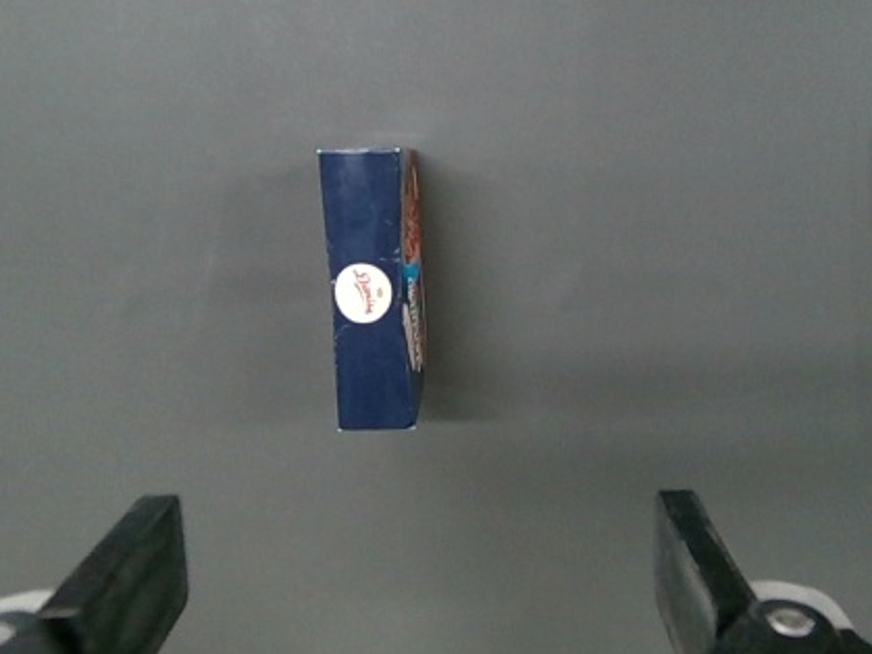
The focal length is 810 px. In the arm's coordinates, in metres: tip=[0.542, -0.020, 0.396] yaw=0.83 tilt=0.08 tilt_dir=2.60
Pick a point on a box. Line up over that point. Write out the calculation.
Box: pixel (371, 290)
Where the gripper would land: (461, 263)
Error right in the picture ≈ -0.047 m
Error up in the picture ≈ -0.001 m
Picture right, in the arm's axes = (cos(yaw), sin(yaw)) = (cos(0.83), sin(0.83)) = (0.675, 0.738)
Picture up, in the arm's axes = (-sin(yaw), cos(yaw)) = (-0.738, 0.675)
Move = error right * picture right + error up * picture up = -0.047 * (0.675, 0.738) + (-0.001) * (-0.738, 0.675) = (-0.031, -0.035) m
Target = tip + move = (0.542, -0.020) + (-0.031, -0.035) = (0.511, -0.055) m
Length of the move = sqrt((-0.031)^2 + (-0.035)^2) = 0.047 m
Lined up before the move (within 0.02 m)? 0.047 >= 0.02, so no
